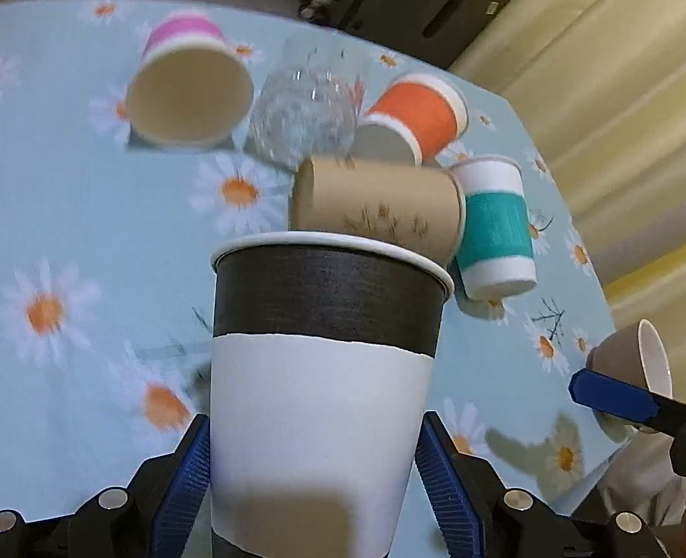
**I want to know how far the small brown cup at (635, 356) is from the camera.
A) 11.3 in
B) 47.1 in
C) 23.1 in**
A

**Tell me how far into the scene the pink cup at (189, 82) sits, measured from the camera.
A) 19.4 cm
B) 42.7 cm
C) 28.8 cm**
A

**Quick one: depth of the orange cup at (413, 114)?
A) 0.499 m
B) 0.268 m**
B

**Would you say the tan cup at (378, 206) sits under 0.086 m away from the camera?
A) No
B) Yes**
A

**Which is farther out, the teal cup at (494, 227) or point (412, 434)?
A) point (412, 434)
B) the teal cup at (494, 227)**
B

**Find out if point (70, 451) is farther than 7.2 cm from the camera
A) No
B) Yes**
B

